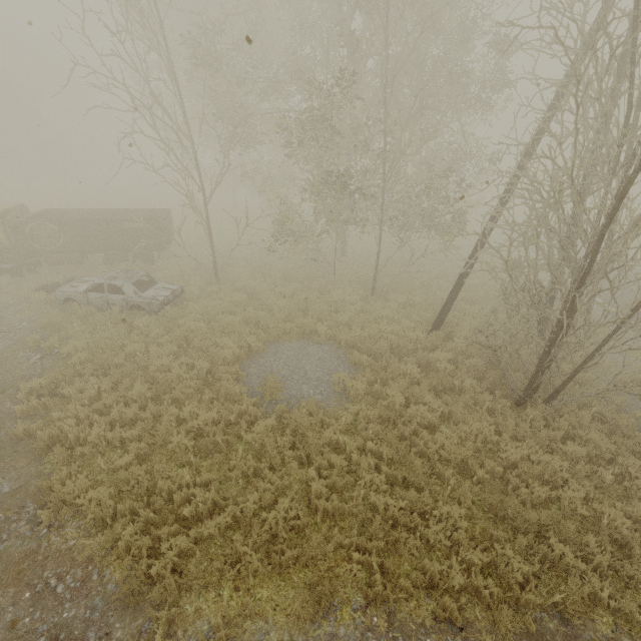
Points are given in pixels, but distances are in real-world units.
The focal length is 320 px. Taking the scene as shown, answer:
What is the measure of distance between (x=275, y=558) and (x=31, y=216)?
18094 millimetres

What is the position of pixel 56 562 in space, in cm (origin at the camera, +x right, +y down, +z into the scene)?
(-410, 376, 498)

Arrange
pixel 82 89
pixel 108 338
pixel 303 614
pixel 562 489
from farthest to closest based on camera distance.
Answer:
pixel 82 89 → pixel 108 338 → pixel 562 489 → pixel 303 614

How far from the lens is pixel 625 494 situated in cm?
633

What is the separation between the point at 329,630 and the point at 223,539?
81.1 inches

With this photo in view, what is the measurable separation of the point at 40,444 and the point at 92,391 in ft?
5.07

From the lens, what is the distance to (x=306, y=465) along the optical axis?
6672 millimetres

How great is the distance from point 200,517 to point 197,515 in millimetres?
72

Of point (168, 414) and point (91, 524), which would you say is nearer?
point (91, 524)

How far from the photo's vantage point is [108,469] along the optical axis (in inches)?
249

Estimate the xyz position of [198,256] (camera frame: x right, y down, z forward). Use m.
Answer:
(-6.64, -3.47, 17.50)

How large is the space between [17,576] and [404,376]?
8557 millimetres

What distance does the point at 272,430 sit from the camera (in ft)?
23.6

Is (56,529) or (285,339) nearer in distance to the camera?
(56,529)

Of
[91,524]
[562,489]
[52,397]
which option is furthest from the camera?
[52,397]

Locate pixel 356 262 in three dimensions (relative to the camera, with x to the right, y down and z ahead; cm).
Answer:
(191, -309, 1720)

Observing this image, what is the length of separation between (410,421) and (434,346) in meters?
3.63

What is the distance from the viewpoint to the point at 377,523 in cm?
523

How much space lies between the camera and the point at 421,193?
506 inches

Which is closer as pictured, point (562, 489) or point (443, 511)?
point (443, 511)

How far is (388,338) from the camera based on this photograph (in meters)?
11.2

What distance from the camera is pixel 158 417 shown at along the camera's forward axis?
7.70 meters

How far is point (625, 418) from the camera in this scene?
289 inches
